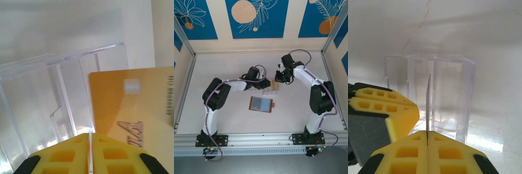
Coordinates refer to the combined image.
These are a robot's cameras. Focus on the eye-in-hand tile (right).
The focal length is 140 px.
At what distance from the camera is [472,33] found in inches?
6.29

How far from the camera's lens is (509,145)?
171 mm

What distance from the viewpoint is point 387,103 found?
5.01 inches

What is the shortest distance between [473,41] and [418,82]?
8.8 cm

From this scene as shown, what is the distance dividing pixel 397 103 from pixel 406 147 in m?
0.073

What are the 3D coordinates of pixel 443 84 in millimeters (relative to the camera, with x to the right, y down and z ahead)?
(11, -3, 185)

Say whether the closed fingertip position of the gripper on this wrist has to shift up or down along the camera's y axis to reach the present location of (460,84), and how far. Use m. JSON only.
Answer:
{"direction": "up", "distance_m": 0.037}

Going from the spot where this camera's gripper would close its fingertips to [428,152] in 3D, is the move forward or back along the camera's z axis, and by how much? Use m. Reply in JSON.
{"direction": "back", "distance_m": 0.029}

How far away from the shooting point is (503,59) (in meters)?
0.154

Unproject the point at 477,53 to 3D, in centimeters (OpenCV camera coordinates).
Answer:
(4.8, -3.7, 16.2)

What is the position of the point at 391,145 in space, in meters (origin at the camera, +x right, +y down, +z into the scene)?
(-0.022, 0.029, 0.070)

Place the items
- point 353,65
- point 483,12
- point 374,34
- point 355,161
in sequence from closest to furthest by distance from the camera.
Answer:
point 355,161 → point 483,12 → point 374,34 → point 353,65

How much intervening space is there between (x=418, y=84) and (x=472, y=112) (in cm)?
8.0

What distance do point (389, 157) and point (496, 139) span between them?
15.1cm

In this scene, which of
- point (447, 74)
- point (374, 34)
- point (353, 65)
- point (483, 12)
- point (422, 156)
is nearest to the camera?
point (422, 156)

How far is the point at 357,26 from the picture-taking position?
0.715 feet

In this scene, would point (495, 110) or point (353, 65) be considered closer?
point (495, 110)

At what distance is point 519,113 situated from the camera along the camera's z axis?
15.9cm

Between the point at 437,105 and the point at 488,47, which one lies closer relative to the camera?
the point at 488,47

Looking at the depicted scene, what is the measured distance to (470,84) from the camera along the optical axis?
0.566 ft

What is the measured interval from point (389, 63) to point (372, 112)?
116 mm

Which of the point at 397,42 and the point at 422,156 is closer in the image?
the point at 422,156

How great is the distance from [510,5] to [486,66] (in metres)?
0.062

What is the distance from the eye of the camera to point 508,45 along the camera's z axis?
15.0cm

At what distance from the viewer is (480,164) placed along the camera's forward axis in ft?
0.191

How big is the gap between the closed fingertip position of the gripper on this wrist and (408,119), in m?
0.042

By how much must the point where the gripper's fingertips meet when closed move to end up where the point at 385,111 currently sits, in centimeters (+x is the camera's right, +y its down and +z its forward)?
(-3.8, -1.3, 2.4)
